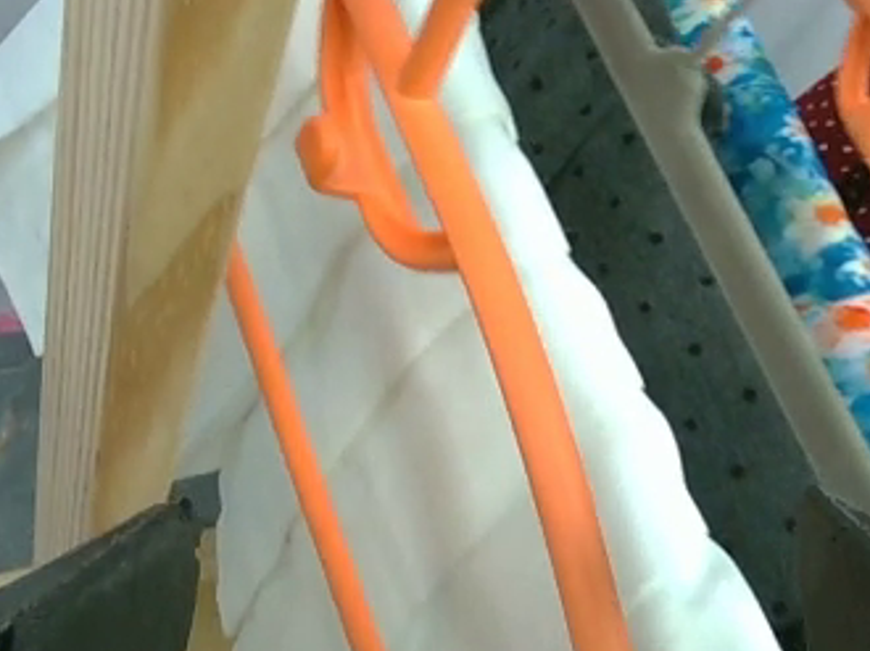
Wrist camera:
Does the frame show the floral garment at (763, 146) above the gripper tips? Yes.
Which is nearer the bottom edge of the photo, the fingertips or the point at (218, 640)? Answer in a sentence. The point at (218, 640) is nearer the bottom of the photo than the fingertips.
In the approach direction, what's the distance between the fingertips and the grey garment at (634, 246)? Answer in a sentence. That'd be 16.9 centimetres.
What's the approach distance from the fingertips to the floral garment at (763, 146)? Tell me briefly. Approximately 26.9 centimetres.
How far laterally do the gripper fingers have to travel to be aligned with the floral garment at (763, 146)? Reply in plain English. 10.8 centimetres right to line up with the floral garment at (763, 146).
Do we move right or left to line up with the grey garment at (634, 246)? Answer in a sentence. Pretty sure it's right.
